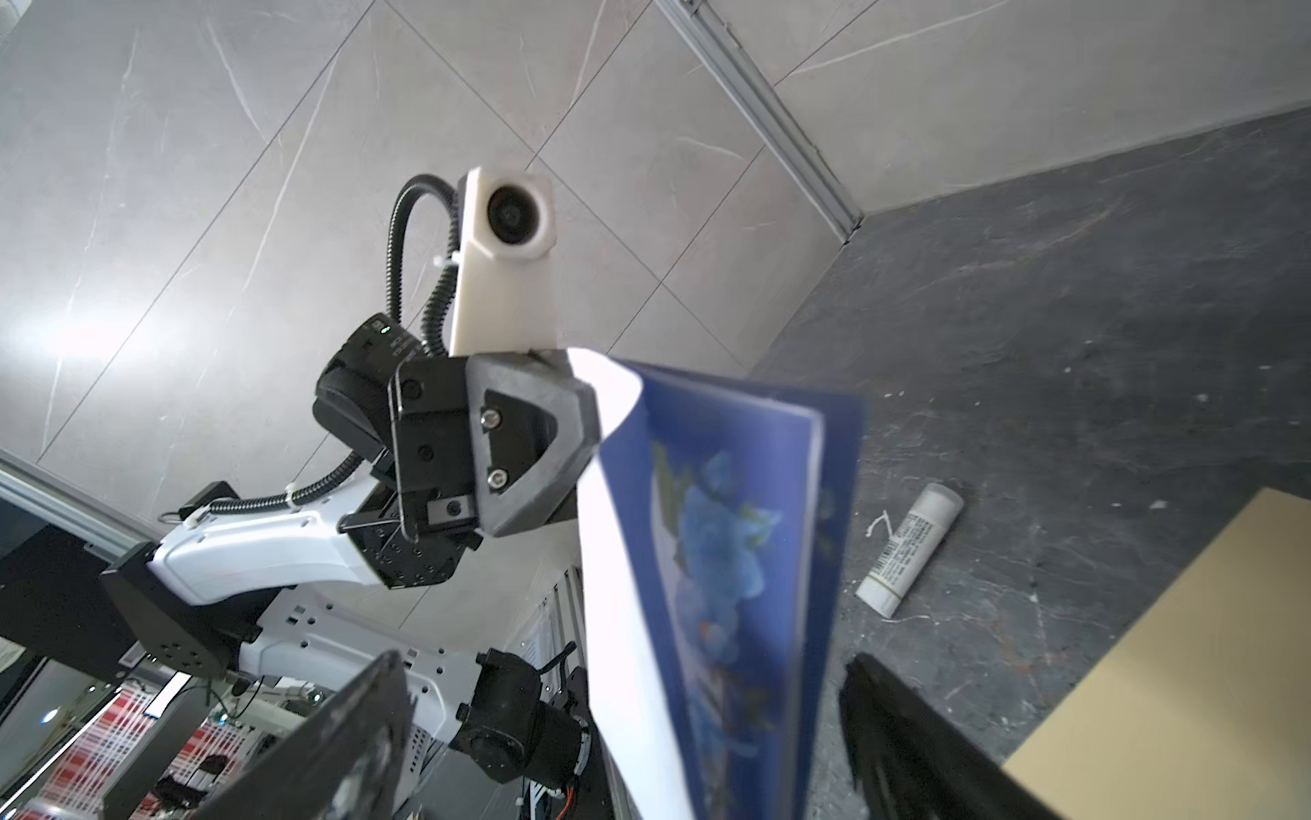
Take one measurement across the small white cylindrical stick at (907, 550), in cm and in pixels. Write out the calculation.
Real size ≈ 9.8 cm
Endpoints: (870, 607), (949, 488)
Size in the image = √((949 - 870)² + (607 - 488)²) = 143 px
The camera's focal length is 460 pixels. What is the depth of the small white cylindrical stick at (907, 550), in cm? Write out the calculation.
Depth = focal length · real size / size in the image = 460 · 9.8 / 143 = 31.5 cm
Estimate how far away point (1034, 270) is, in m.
0.407
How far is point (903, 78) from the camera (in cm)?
53.6
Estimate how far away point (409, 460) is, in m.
0.178
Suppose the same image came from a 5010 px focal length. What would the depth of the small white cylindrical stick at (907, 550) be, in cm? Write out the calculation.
Depth = focal length · real size / size in the image = 5010 · 9.8 / 143 = 343.3 cm
